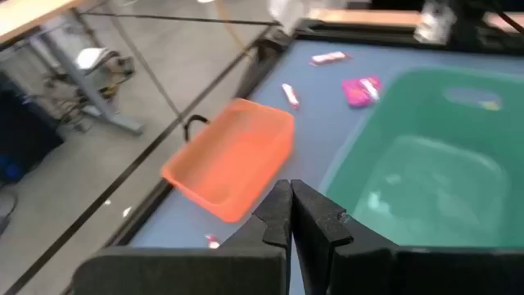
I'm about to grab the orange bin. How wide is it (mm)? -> 189 millimeters.
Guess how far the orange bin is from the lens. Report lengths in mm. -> 445 millimeters.
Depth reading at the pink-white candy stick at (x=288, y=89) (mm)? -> 549 millimeters.
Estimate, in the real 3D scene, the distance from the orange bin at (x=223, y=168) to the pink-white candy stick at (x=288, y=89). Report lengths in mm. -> 222 millimeters.
